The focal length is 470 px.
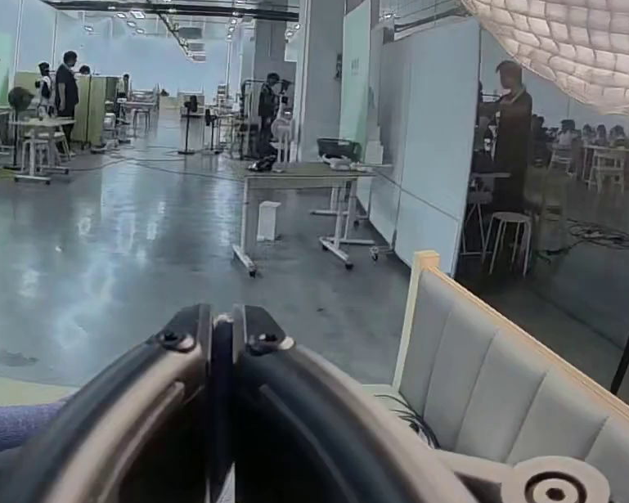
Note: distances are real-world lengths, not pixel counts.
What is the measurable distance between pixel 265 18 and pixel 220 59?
96.0cm

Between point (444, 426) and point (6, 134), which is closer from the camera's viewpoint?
point (444, 426)

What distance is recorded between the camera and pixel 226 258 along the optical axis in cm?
359.5

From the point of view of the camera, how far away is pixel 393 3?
605.7 centimetres

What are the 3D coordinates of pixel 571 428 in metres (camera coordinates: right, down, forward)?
(0.414, 0.306, 0.671)

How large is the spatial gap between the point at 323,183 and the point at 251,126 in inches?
149.40

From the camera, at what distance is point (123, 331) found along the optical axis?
2.327 metres

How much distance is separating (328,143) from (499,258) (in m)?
1.752

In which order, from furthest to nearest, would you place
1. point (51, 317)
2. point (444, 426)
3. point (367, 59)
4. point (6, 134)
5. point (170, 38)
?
1. point (170, 38)
2. point (6, 134)
3. point (367, 59)
4. point (51, 317)
5. point (444, 426)

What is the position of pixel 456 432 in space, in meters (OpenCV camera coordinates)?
(0.315, 0.405, 0.978)

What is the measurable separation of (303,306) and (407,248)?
3.579 ft

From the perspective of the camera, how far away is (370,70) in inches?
148.74

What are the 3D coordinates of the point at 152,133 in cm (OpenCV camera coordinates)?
(-249.8, -177.4, 672.8)

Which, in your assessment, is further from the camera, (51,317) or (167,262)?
(167,262)

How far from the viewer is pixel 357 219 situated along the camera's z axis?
4.858m

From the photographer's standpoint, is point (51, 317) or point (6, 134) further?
point (6, 134)

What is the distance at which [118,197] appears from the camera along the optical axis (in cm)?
478.6

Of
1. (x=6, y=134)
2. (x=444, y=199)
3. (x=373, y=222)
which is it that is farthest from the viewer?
(x=6, y=134)

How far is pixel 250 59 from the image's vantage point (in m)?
6.686

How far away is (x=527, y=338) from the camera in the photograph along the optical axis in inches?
33.21

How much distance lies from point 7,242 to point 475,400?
3.458 metres

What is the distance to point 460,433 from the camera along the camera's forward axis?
0.961 m

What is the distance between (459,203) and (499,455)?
213.3 cm
